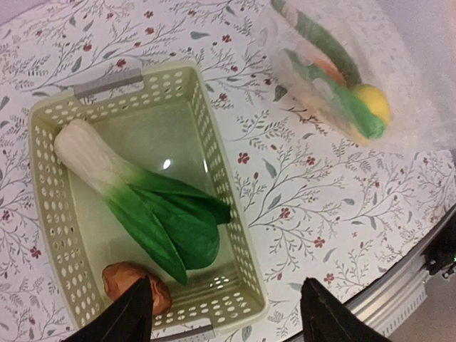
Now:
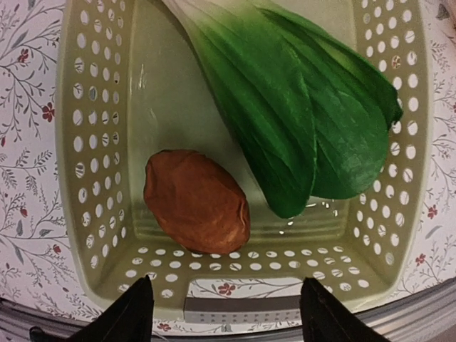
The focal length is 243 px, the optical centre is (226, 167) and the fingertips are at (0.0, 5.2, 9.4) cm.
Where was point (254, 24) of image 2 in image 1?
[127, 193]
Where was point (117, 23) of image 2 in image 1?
[63, 197]
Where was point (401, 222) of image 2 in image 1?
[253, 268]
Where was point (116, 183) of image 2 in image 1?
[89, 288]
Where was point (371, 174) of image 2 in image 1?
[214, 250]
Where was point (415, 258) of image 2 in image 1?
[322, 279]
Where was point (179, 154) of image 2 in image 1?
[115, 266]
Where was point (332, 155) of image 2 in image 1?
[187, 247]
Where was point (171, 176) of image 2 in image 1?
[114, 279]
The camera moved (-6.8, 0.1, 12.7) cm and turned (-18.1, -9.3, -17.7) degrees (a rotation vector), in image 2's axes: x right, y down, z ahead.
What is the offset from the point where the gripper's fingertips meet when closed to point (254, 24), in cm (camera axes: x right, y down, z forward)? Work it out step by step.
In image 1: (127, 193)
Lens distortion: too large to triangulate
Depth by eye: about 11.2 cm
Right of the camera: about 1.5 cm
Down from the camera: about -7.5 cm
Offset = (right, down, depth) - fingertips = (1.5, -7.5, 11.2) - (0.0, 5.2, 9.4) = (1.5, -12.7, 1.8) cm
Would closing now pinch that exact spot? no
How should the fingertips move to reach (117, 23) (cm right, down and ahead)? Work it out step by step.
In image 1: (63, 197)
Lens distortion: too large to triangulate
Depth by eye: about 14.2 cm
Right of the camera: about -7.8 cm
Down from the camera: about -10.4 cm
Offset = (right, down, depth) - fingertips = (-7.8, -10.4, 14.2) - (0.0, 5.2, 9.4) = (-7.8, -15.6, 4.8) cm
Would closing now pinch that exact spot? no
